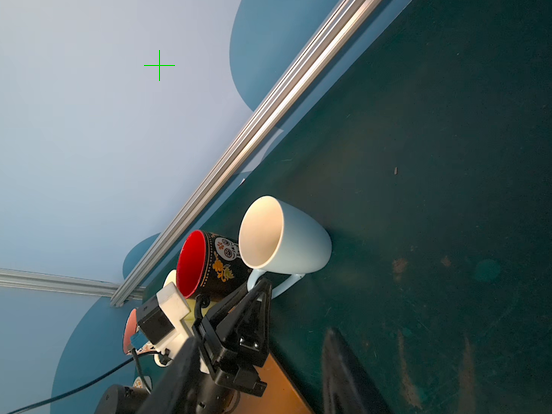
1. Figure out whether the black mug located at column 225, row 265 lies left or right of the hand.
Left.
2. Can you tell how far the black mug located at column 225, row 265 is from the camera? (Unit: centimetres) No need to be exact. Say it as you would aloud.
Thirty-nine centimetres.
